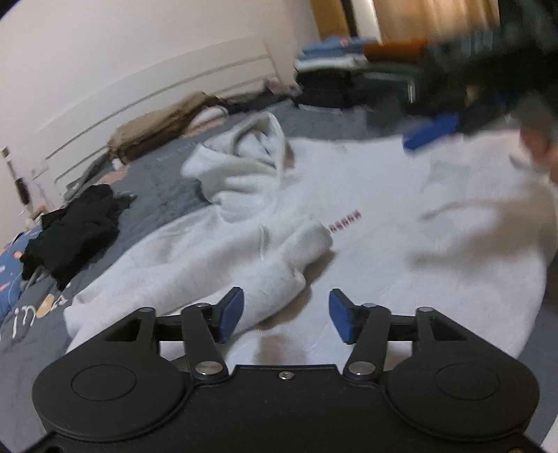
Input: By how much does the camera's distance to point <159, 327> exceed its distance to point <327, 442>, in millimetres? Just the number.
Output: 55
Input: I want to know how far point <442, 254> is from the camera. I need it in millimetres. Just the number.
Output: 227
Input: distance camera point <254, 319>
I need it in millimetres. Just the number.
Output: 208
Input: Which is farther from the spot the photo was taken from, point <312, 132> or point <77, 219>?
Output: point <312, 132>
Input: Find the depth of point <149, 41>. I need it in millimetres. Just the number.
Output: 1174
